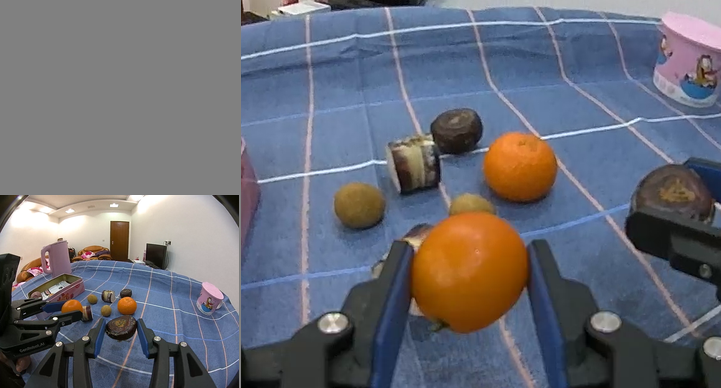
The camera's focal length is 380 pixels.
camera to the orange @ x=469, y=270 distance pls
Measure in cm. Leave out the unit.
11

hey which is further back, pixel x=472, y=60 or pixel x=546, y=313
pixel x=472, y=60

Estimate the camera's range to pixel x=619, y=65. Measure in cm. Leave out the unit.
42

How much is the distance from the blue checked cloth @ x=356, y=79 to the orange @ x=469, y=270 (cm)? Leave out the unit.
30

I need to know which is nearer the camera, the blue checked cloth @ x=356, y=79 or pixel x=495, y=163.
pixel x=495, y=163

